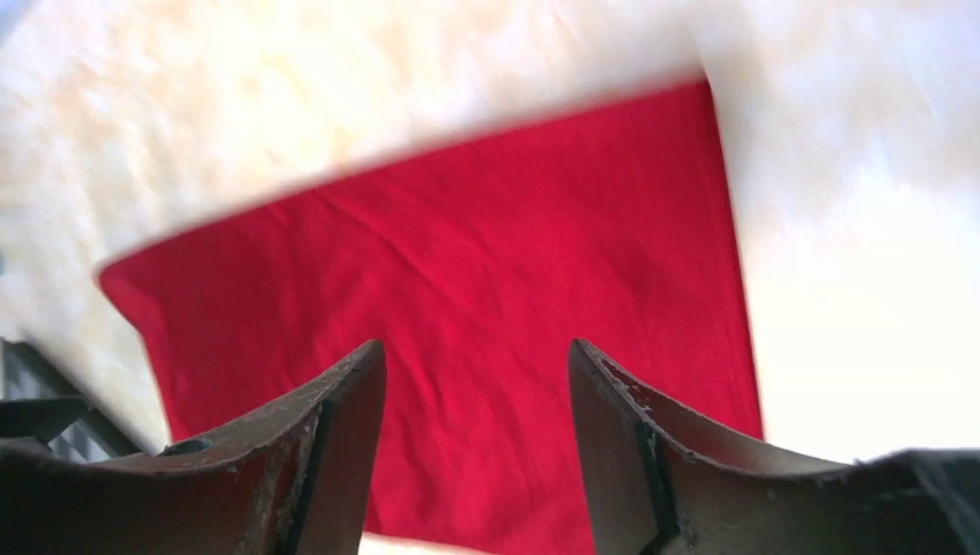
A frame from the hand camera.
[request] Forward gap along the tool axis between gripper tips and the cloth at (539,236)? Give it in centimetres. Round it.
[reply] 9 centimetres
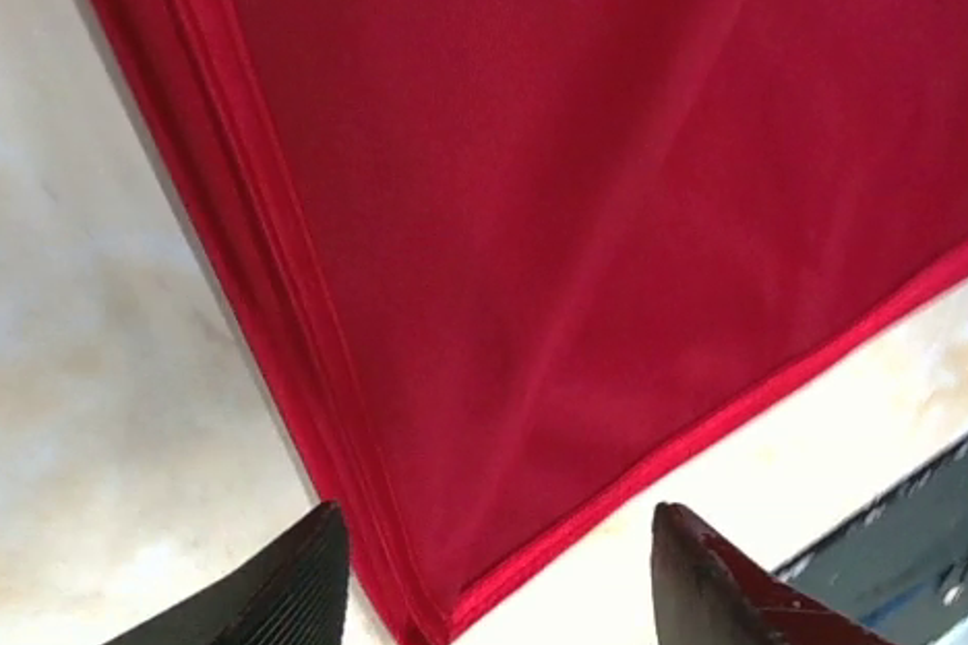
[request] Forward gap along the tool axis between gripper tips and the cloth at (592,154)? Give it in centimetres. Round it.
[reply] 8 centimetres
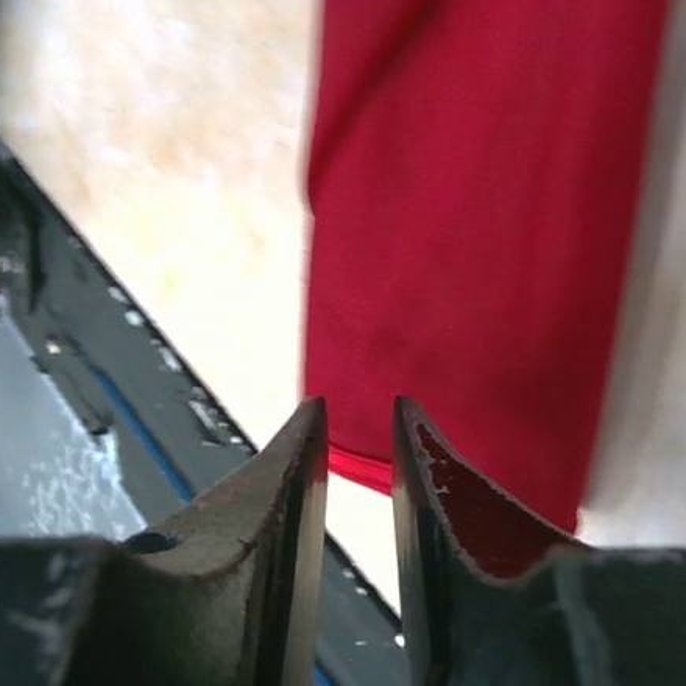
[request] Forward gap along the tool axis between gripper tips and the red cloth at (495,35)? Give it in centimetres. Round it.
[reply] 5 centimetres
